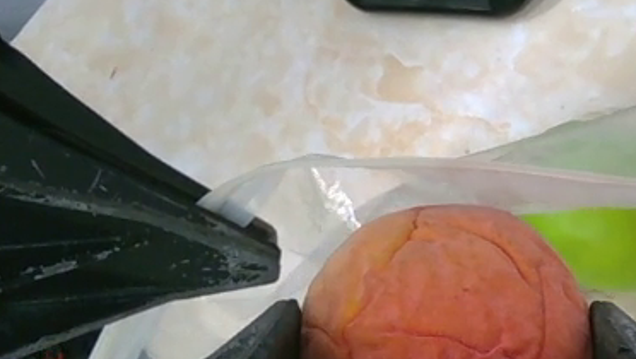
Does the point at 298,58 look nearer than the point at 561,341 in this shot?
No

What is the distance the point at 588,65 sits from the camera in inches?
15.22

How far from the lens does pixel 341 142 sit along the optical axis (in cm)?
46.8

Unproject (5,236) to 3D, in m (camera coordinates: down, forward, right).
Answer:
(0.013, 0.174, -0.065)

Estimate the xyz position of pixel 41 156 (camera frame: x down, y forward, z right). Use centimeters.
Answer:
(-0.4, 16.2, -5.4)

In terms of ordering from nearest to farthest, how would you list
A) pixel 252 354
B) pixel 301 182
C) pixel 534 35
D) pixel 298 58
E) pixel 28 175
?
pixel 252 354
pixel 28 175
pixel 301 182
pixel 534 35
pixel 298 58

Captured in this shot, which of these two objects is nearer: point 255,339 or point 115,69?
point 255,339

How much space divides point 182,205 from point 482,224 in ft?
0.250

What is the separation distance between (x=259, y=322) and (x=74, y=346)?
44.6 centimetres

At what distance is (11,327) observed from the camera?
0.188 meters

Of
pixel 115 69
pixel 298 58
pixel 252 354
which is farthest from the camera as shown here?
pixel 115 69

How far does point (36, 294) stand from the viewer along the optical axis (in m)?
0.186

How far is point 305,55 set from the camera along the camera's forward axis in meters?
0.504

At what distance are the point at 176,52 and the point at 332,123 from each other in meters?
0.159

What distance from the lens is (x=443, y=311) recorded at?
0.406ft

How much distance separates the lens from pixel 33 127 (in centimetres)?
16.8

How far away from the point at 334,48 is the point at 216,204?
31.9 centimetres

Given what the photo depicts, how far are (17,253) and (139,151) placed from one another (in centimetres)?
3.4

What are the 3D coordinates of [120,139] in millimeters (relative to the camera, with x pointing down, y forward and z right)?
(-9, 182, -44)

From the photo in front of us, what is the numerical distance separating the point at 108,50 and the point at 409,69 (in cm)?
27.2

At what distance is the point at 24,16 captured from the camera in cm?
75.4

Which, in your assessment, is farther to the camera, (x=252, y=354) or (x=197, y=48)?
(x=197, y=48)

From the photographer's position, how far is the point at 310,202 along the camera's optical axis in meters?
0.189
